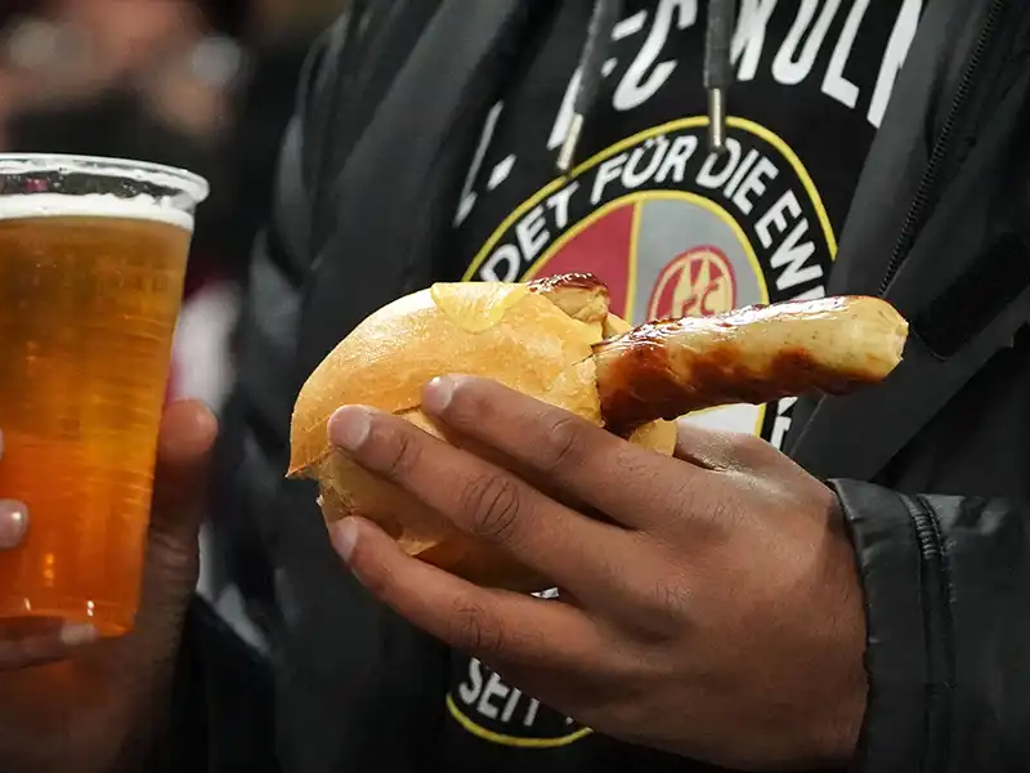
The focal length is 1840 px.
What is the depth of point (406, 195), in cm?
73.6
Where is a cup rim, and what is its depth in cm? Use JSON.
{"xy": [50, 164], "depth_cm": 57.8}
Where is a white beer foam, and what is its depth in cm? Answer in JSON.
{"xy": [48, 210], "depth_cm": 56.8}
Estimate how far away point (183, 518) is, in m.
0.677
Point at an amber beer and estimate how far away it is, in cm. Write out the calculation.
Pixel: (53, 388)
Endpoints: (53, 195), (53, 615)
Span in the image = 615 - 195 = 420 px
True span ~ 13.1 cm
Distance from the camera = focal length * true span / span in the image = 1840 * 13.1 / 420 = 57.4 cm
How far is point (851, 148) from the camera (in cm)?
63.5
